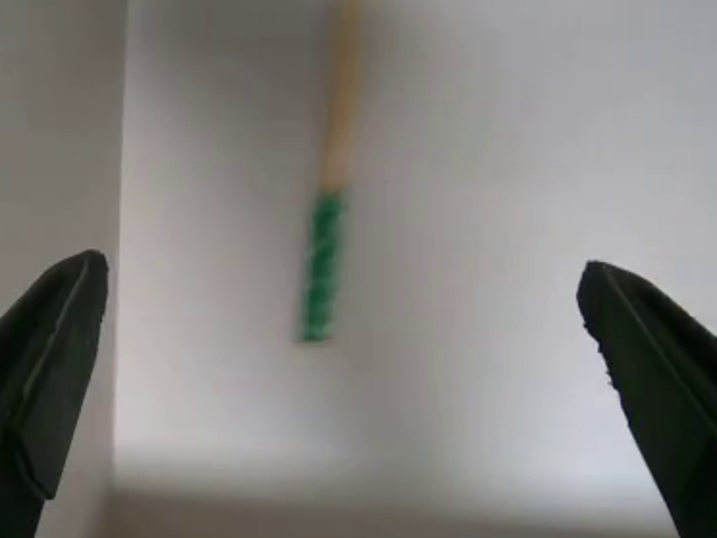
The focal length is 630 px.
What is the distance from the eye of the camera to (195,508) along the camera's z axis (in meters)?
0.325

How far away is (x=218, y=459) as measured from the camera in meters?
0.323

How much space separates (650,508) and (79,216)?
1.026 feet

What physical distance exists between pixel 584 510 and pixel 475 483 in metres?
0.059

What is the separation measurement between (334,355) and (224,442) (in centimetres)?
7.4

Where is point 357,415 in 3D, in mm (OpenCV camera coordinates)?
(-1, 75, 321)

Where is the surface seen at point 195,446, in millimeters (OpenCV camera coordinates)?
(-86, 93, 322)

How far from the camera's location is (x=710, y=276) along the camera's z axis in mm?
321

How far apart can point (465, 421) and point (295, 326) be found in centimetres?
9.9

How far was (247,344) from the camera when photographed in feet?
1.025

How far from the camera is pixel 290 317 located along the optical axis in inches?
12.21

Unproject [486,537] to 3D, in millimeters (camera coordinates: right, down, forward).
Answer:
(67, 141, 333)

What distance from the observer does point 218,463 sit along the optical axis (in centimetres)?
32.3

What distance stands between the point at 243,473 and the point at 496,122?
0.693ft

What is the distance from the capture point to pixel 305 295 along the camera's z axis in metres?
0.307

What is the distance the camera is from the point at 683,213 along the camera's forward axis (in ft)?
1.026

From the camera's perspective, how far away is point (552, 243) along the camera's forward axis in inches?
11.69

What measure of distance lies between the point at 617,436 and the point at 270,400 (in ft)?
0.582
